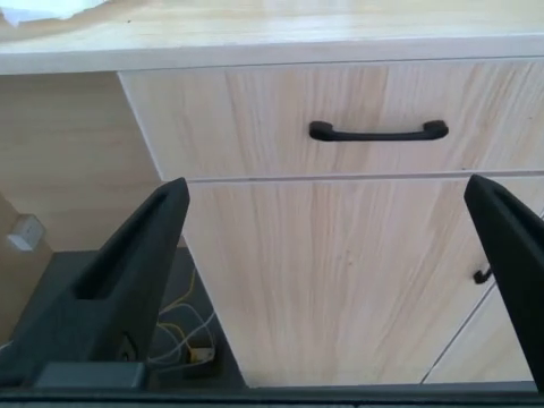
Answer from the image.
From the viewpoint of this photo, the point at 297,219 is 48 centimetres away.
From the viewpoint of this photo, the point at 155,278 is 10 centimetres away.
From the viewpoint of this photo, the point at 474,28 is 30 centimetres away.
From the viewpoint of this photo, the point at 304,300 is 64 centimetres away.
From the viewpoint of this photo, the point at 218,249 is 54 centimetres away.
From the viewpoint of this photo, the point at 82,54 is 30 centimetres away.
